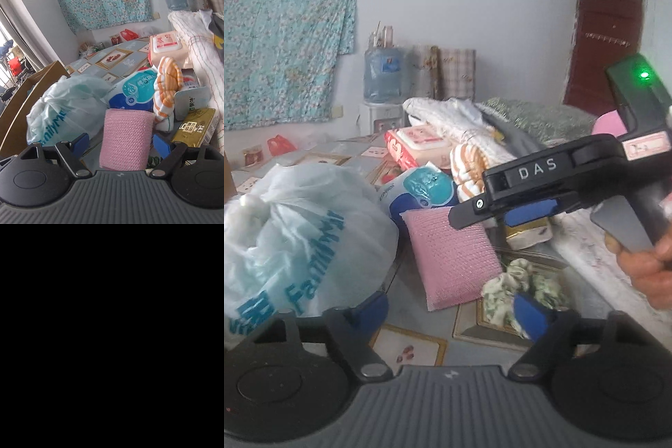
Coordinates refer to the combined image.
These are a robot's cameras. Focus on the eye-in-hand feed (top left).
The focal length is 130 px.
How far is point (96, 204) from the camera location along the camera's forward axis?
0.041 m

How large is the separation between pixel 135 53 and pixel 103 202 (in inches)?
20.21

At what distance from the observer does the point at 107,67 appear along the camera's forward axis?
1.610ft

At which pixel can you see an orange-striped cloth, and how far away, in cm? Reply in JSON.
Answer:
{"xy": [167, 86], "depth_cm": 17.5}

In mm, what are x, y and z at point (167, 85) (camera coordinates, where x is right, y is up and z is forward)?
(81, 38, 175)

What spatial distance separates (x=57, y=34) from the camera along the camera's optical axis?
1416 mm

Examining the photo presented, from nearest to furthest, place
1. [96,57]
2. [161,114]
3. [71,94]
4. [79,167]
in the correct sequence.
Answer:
[79,167], [161,114], [71,94], [96,57]

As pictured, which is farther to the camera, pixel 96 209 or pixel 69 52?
pixel 69 52

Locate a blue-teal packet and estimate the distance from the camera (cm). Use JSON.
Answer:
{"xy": [136, 91], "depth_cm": 25.7}

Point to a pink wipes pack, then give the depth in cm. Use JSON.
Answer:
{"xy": [167, 43], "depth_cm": 31.2}

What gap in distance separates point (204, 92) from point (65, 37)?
1.907 metres

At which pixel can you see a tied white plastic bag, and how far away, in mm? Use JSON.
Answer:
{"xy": [64, 112], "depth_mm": 237}

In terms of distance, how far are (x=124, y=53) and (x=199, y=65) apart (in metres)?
0.354

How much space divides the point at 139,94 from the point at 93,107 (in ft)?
0.316

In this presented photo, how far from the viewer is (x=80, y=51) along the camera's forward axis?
6.035ft

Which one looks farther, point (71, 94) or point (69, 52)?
point (69, 52)

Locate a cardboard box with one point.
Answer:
(24, 103)

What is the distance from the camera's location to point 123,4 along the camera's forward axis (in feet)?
3.976

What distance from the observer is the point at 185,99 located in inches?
6.95

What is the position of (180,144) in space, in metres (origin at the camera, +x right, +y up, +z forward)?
(0.052, -0.025, 0.087)

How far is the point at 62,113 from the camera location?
0.768 feet

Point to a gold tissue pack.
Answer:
(194, 127)

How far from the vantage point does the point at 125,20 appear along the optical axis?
1367 mm
